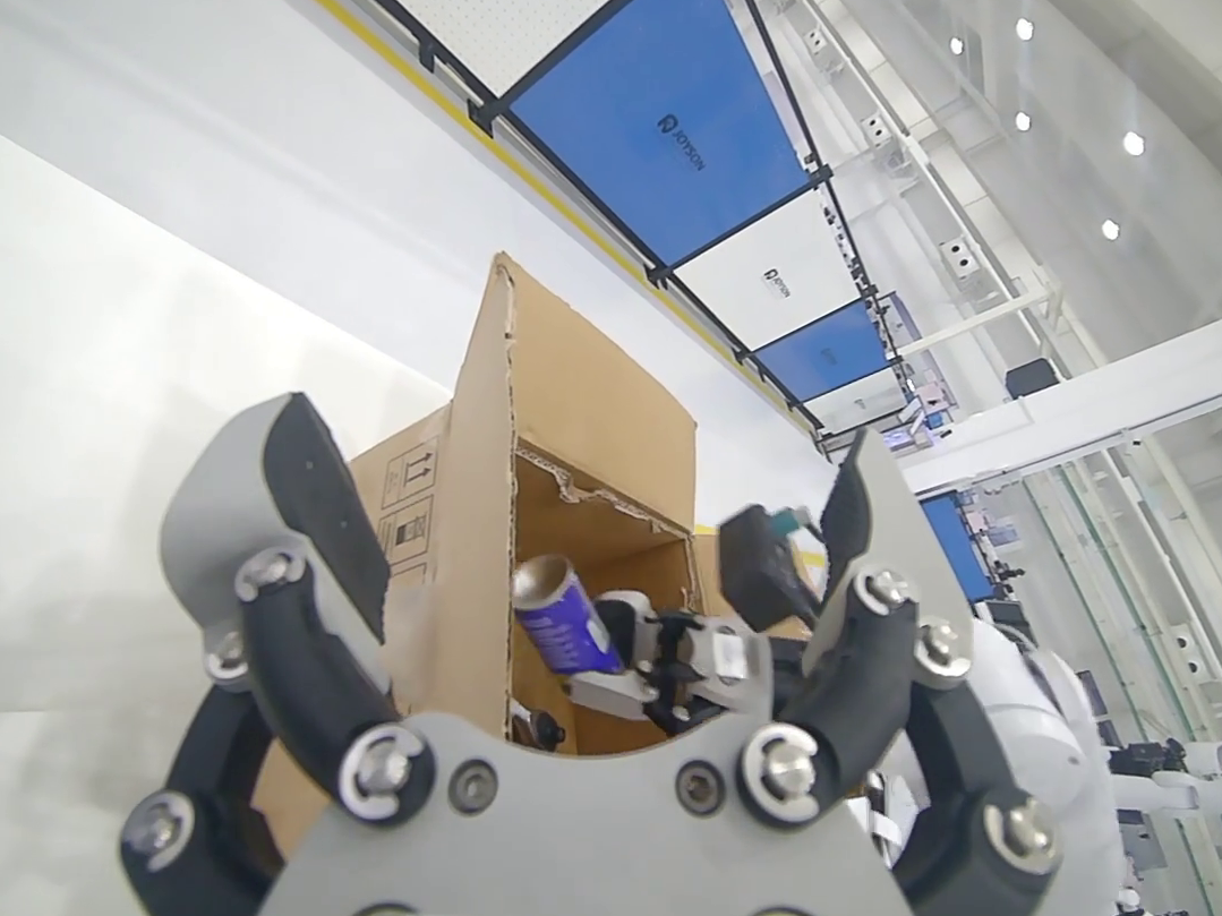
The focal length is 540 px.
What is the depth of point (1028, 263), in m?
7.152
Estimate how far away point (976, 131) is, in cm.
759.4
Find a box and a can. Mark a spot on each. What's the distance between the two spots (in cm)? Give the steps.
Box: at (575, 442), depth ≈ 40.9 cm
Can: at (556, 619), depth ≈ 31.8 cm
Offset across the image ≈ 10.0 cm
Depth offset = 40.9 - 31.8 = 9.1 cm
Distance = √(offset across the image² + depth offset²) = √(10.0² + 9.1²) = 13.5 cm
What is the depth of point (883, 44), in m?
7.914
